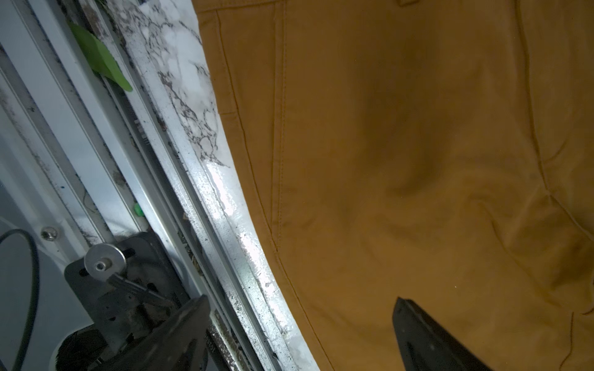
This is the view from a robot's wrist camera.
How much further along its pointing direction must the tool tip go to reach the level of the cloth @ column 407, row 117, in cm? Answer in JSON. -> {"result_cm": 10.0}
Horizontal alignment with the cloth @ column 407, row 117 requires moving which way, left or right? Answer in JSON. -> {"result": "right"}
